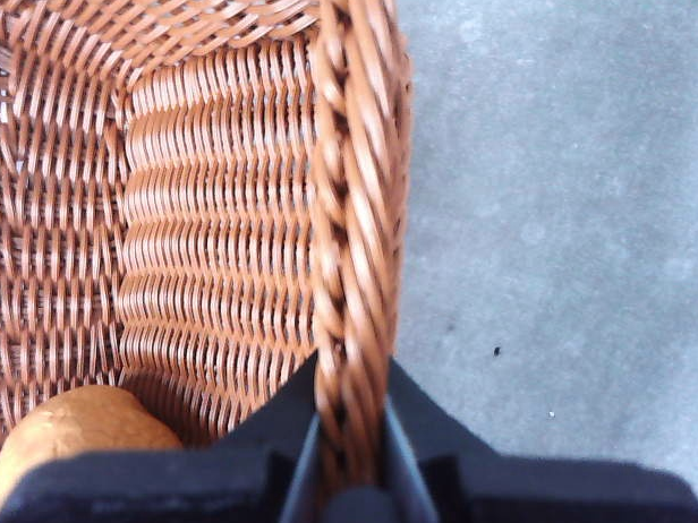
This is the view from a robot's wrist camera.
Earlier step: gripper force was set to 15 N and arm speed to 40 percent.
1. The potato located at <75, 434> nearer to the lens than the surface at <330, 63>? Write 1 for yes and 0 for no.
0
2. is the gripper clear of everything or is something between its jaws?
The basket's woven rim is between the jaws.
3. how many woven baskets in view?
Just one
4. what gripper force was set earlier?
15 N
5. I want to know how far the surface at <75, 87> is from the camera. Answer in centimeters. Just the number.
21.8
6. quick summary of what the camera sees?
A brown wicker basket with a rounded orange-brown item inside, on a grey surface, with a dark gripper at the basket's rim.
